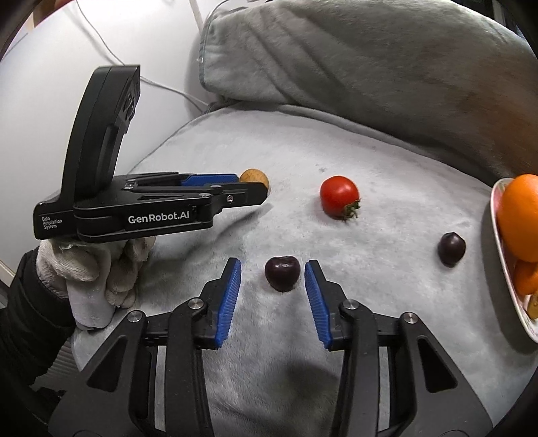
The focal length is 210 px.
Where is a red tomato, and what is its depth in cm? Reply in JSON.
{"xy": [339, 196], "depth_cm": 15.1}
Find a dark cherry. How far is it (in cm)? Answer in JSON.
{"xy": [281, 273], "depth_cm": 12.9}
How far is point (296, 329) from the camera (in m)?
0.12
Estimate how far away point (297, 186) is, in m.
0.20
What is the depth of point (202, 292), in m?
0.09
